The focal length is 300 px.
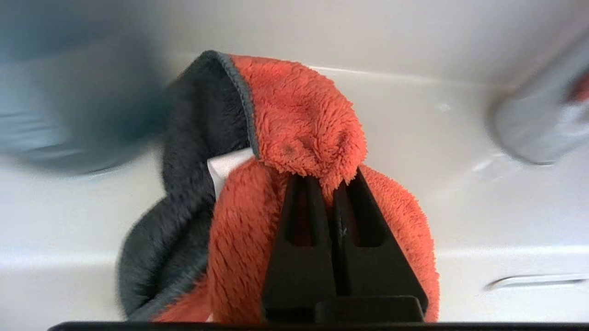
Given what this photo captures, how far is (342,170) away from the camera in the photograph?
0.383 ft

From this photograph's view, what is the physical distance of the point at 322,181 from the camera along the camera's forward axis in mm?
120

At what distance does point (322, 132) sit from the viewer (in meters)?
0.126

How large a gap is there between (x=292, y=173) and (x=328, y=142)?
19 millimetres

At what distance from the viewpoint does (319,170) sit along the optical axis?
0.401 feet

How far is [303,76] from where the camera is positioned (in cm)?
15.0

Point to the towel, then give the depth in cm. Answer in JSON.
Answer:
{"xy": [294, 137], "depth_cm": 13.1}

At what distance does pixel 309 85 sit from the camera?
145 millimetres

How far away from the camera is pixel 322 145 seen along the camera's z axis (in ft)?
0.401

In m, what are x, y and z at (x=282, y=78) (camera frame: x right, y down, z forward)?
(-0.006, -0.046, 0.152)

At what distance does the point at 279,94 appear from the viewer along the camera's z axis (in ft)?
0.479

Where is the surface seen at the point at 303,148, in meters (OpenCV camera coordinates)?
(0.004, -0.009, 0.129)
